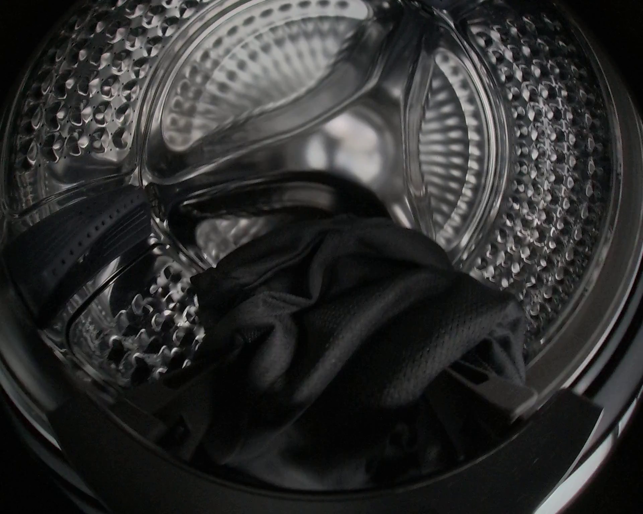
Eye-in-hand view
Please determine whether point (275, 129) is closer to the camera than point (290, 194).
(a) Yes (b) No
(a)
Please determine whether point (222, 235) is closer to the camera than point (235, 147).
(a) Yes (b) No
(b)
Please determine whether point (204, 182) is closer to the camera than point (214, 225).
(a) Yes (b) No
(a)
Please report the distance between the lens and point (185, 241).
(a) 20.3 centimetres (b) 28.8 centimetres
(a)
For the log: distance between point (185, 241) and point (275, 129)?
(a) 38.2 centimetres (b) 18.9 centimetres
(b)
